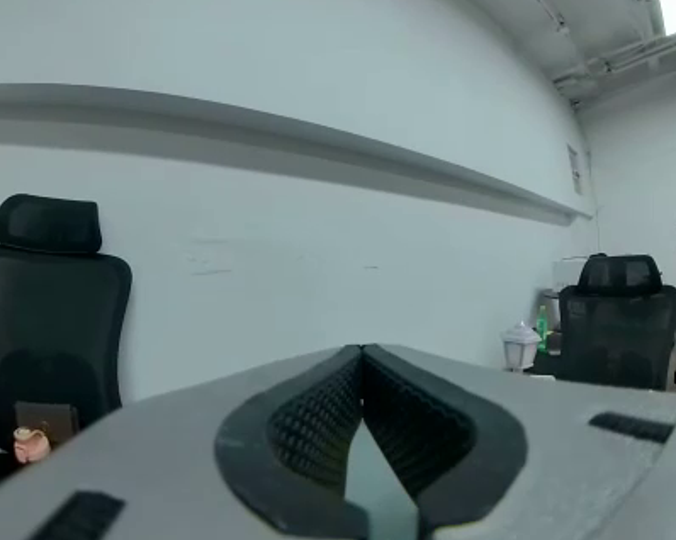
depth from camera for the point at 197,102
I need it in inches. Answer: 25.6 inches.
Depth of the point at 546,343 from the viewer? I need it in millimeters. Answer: 1269 millimeters.
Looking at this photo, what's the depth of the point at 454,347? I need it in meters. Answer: 1.398 meters.
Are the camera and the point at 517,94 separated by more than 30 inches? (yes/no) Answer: Yes.
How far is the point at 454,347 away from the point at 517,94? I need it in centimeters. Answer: 200.6 centimeters.
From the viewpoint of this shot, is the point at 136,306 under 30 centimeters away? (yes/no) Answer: No.
